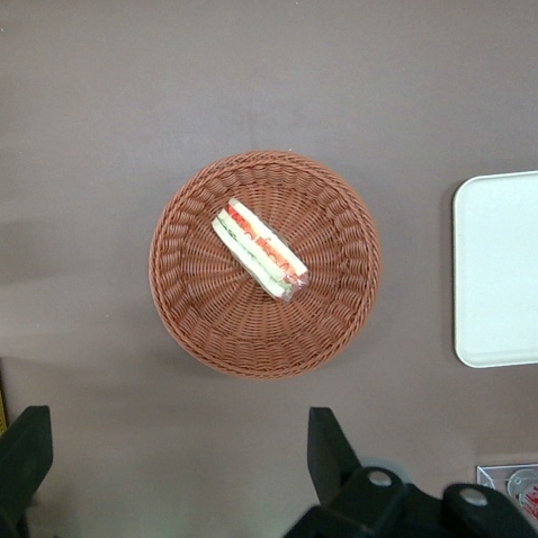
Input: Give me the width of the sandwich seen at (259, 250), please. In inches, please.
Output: That'd be about 2.1 in.
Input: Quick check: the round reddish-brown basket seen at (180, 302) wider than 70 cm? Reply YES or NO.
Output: NO.
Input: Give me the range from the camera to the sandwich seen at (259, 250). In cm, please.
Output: It's about 50.7 cm away.
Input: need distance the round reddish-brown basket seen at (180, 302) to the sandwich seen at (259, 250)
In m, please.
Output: Approximately 0.146 m.
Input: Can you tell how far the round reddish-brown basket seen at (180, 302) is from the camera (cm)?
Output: It's roughly 59.3 cm from the lens.
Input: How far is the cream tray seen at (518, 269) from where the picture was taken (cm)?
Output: Its depth is about 59.3 cm.
